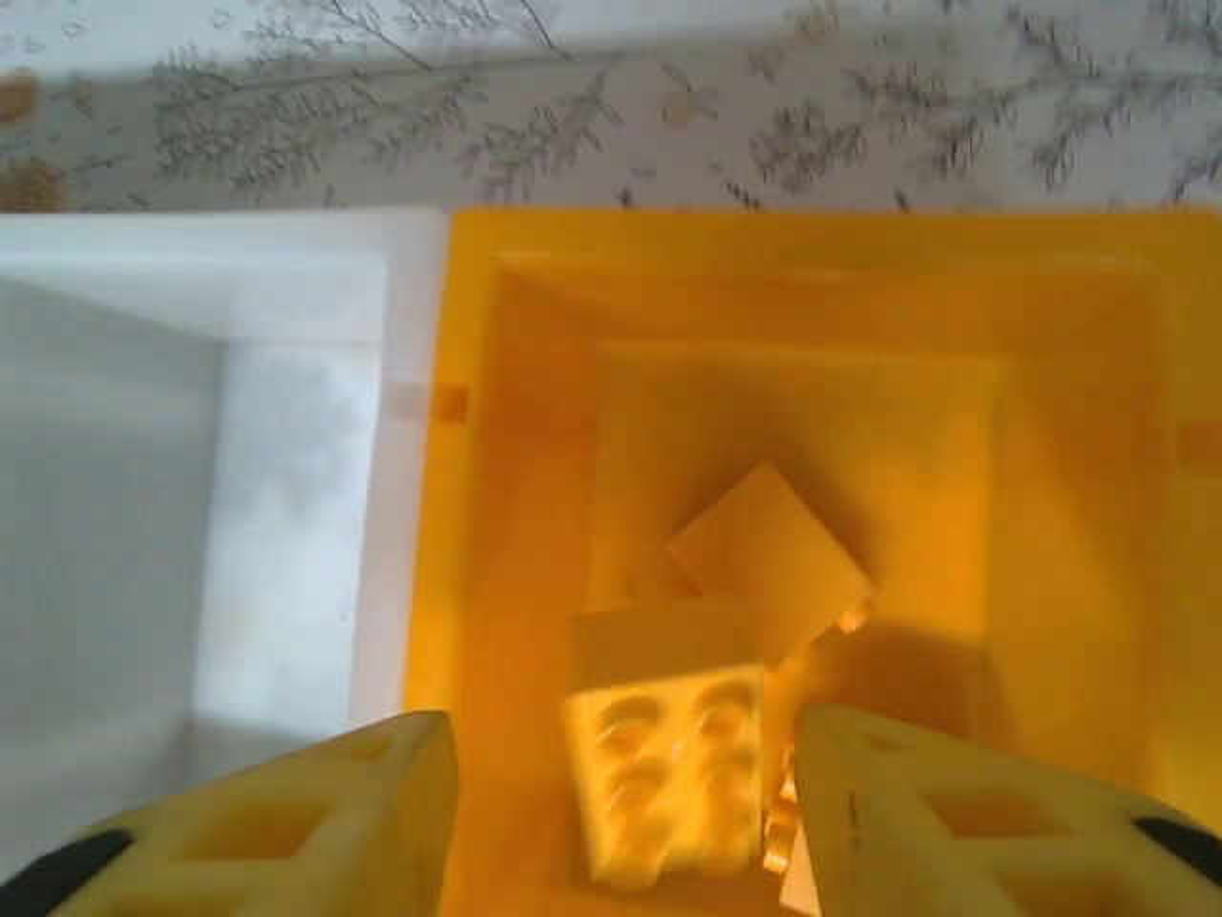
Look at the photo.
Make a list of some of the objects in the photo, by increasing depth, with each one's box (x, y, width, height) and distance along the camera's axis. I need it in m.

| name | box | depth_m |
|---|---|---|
| orange plastic bin | [407, 212, 815, 705] | 0.169 |
| yellow toy brick | [668, 462, 205, 207] | 0.174 |
| white plastic bin | [0, 210, 449, 669] | 0.228 |

